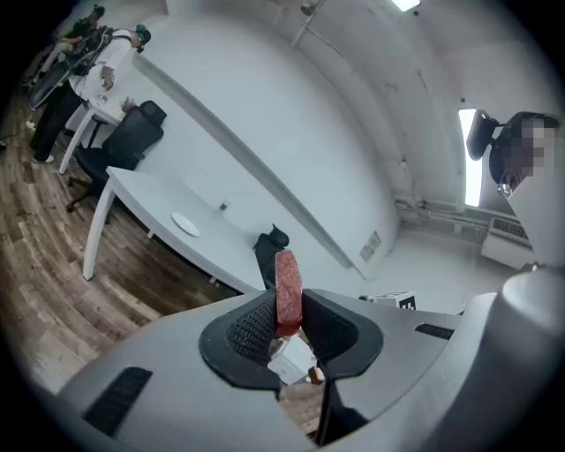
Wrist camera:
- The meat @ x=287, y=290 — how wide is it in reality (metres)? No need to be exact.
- 0.02 m
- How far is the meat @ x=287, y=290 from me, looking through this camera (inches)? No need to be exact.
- 4 in
